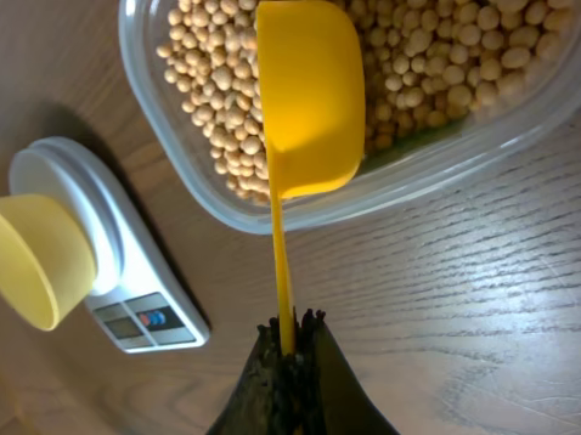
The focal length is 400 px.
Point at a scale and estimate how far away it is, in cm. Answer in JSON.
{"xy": [139, 305], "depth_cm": 35.5}
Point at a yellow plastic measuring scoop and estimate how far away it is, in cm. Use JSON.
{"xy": [309, 57], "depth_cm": 11.4}
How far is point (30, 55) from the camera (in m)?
0.330
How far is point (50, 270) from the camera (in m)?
0.288
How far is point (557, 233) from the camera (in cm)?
17.0
